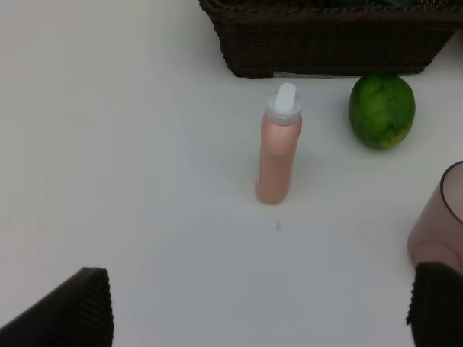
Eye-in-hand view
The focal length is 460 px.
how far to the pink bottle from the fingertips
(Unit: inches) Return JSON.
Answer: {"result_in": 9.7}
